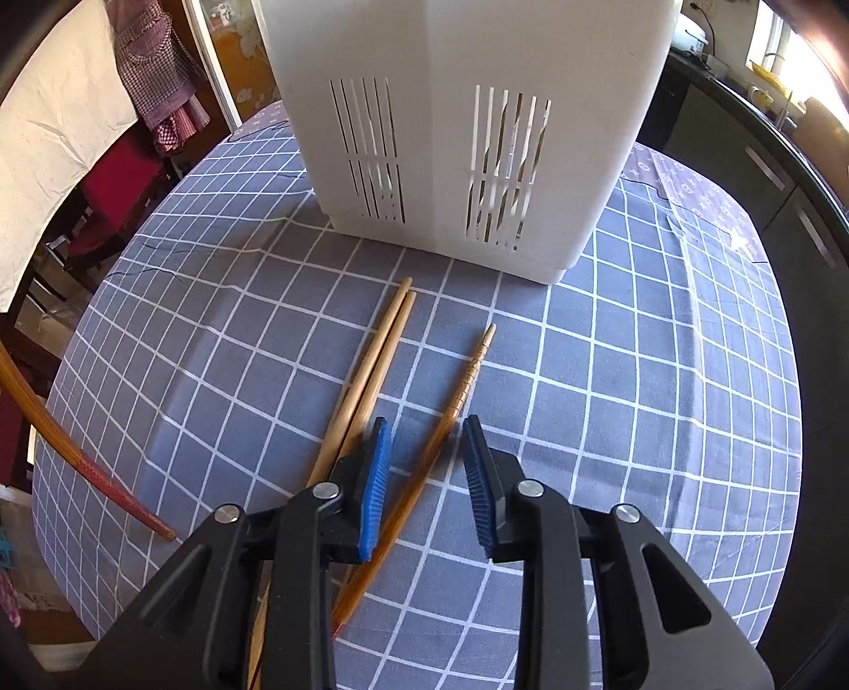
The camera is 13.1 cm above the tabletop.
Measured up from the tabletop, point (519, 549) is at 5.2 cm.
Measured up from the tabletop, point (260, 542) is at 5.7 cm.
